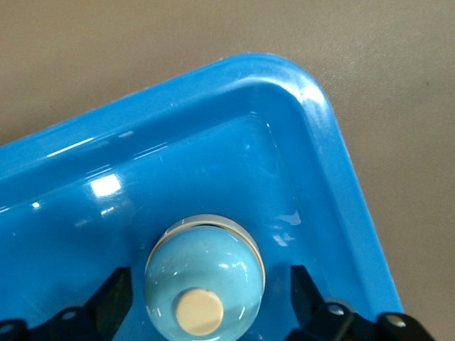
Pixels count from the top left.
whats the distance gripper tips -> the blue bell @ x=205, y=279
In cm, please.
4.5 cm.
